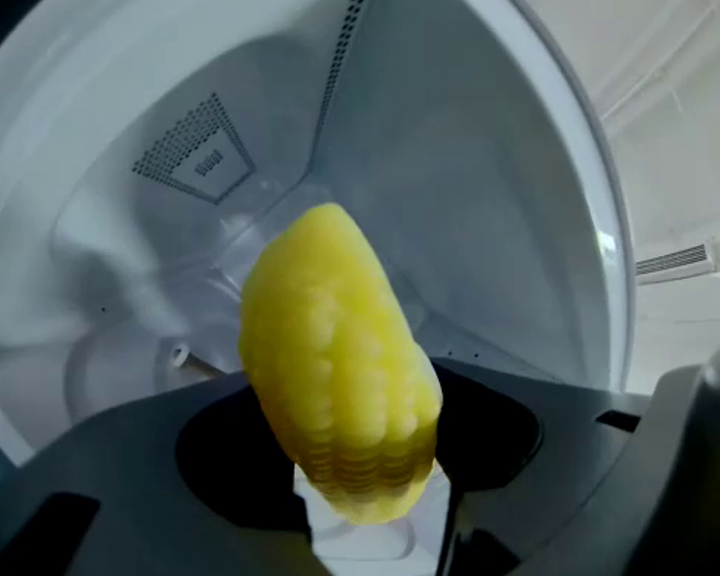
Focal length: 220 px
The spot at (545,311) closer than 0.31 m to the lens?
yes
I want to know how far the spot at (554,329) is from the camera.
about 0.146 m
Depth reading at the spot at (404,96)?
about 0.098 m
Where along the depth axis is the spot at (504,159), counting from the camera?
about 0.089 m
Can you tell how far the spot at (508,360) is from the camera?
about 0.208 m
